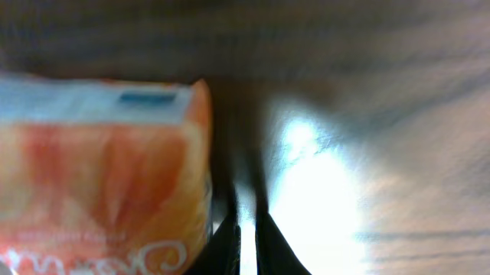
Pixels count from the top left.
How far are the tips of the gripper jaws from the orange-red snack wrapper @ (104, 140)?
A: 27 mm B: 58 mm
B
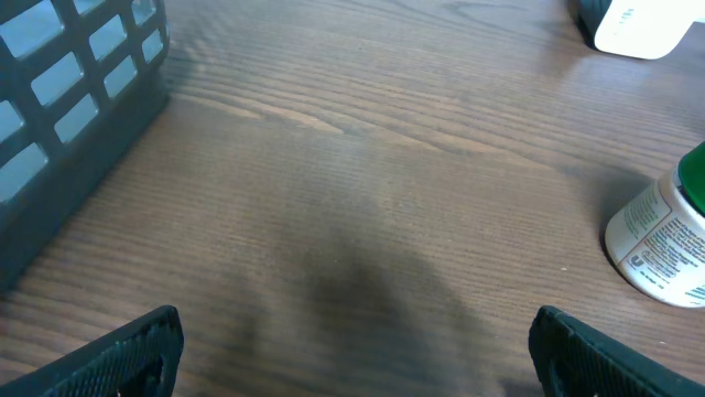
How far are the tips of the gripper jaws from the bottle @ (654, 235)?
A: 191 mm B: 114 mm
A
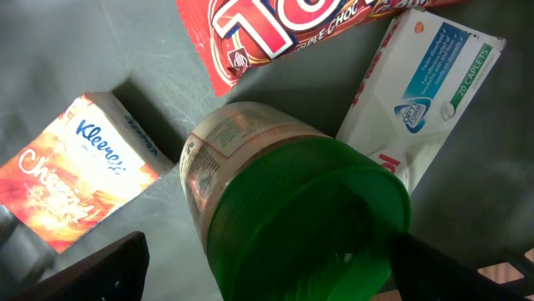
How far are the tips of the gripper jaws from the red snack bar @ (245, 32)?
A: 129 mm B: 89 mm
B
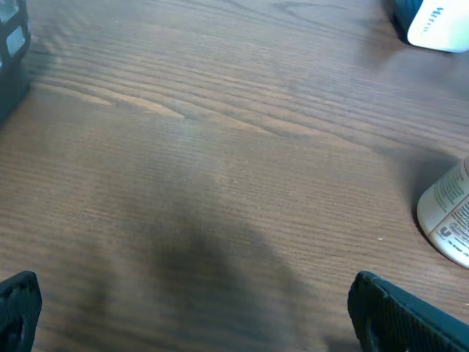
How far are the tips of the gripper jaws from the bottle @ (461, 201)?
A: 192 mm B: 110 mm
A
